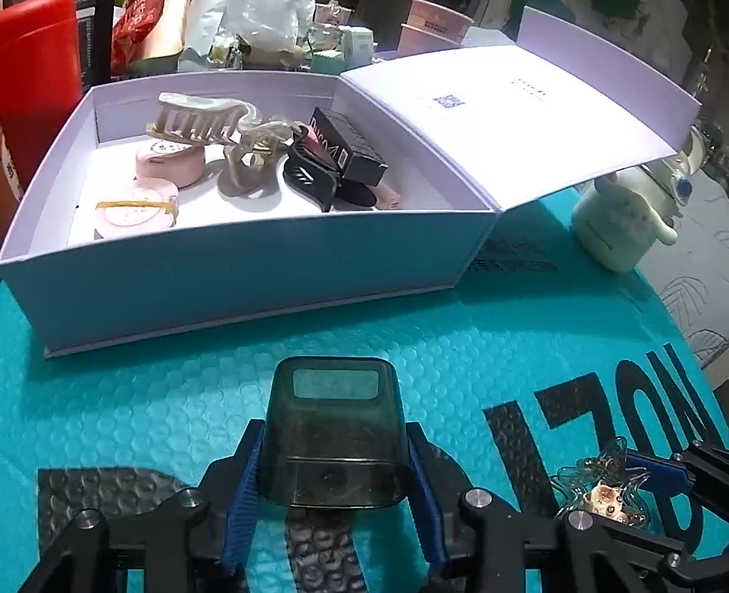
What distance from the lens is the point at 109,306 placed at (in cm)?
11.2

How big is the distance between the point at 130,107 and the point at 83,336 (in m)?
0.220

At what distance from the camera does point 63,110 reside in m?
0.155

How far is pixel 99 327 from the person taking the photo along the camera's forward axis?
0.117 metres

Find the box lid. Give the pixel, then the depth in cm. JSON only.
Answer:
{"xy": [518, 116], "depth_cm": 22.0}

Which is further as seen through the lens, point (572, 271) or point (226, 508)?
point (572, 271)

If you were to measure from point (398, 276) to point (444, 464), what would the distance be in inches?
4.22

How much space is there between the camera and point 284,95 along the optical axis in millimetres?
282

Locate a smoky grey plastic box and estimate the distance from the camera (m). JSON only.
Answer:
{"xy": [335, 438], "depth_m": 0.093}

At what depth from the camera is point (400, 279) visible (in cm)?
18.4

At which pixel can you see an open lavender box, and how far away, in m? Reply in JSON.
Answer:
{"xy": [239, 280], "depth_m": 0.136}

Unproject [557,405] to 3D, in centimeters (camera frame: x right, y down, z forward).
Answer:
(11.2, 5.8, 17.6)

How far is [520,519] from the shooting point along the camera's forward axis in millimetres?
65

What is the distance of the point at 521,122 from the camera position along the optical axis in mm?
216

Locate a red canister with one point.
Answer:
(23,64)

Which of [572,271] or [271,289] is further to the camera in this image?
[572,271]

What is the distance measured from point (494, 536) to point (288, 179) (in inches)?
9.30

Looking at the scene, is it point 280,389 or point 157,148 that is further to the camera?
point 157,148

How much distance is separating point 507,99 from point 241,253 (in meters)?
0.238

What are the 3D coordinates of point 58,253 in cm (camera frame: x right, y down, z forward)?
(-9.9, -1.8, 8.5)

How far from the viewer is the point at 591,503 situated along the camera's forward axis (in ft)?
0.341
